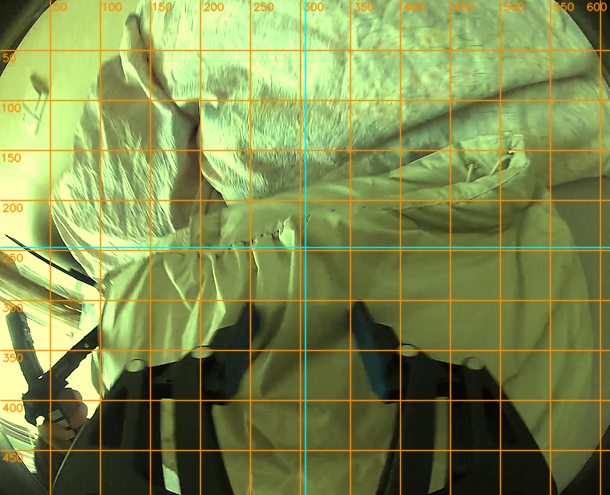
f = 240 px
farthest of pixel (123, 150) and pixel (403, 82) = Pixel (123, 150).
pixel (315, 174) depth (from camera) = 9.4 inches.
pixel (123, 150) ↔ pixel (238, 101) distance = 8.0 inches.
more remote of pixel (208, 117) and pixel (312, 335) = Pixel (208, 117).
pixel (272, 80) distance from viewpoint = 6.8 inches.
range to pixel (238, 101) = 7.9 inches.
